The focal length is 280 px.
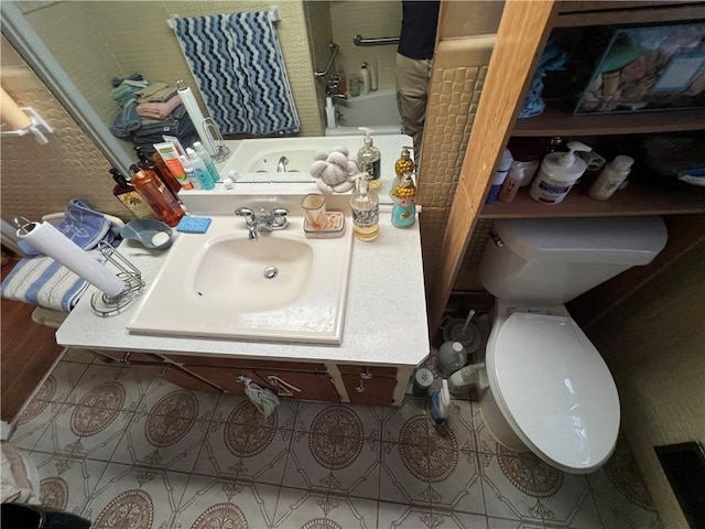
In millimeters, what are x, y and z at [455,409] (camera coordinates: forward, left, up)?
(1221, -456, -641)

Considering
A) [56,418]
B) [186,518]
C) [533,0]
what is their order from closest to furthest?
[533,0], [186,518], [56,418]

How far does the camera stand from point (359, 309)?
72 centimetres

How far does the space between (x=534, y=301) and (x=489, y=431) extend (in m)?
0.59

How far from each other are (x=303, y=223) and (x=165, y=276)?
1.42 feet

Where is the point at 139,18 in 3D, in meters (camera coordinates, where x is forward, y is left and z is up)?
(0.67, 0.52, 0.60)

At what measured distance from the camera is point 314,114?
0.84 metres

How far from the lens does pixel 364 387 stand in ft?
3.24

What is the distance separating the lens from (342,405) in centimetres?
127

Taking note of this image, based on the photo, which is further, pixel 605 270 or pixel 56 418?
pixel 56 418

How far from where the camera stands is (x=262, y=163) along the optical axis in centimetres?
93

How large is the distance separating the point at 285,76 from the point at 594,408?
1.33 m

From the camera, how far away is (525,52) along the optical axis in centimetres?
44

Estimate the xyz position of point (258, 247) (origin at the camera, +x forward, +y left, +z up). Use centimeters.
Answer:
(93, 32, 6)

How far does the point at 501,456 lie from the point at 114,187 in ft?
5.77

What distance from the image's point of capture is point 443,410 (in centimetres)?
109

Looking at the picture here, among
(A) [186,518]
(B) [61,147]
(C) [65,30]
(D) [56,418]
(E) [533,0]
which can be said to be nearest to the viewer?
(E) [533,0]

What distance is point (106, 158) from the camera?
872 mm

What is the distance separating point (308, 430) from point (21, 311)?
185 centimetres

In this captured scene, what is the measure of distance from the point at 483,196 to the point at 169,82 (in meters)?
0.89

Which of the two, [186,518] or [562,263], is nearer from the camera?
[562,263]

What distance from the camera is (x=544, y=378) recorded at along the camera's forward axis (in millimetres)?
883
